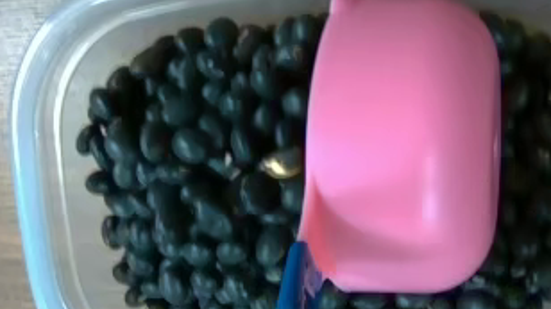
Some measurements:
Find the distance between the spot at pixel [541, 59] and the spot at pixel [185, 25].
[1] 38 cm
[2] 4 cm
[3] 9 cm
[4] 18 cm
[3]
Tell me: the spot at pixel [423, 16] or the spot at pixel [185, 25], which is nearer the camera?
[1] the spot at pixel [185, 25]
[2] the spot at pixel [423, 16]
[2]
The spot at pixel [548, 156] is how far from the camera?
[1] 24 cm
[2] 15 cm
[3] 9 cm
[2]
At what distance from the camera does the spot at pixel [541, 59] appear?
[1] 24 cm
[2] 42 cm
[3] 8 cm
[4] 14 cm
[4]
